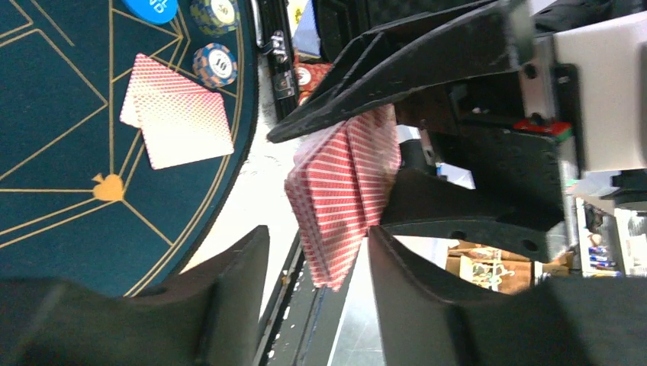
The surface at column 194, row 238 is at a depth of 12.0in.
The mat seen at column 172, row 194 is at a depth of 11.4in.
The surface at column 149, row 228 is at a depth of 10.7in.
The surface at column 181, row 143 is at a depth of 11.8in.
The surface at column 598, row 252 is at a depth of 129.5in.
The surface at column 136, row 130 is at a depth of 10.6in.
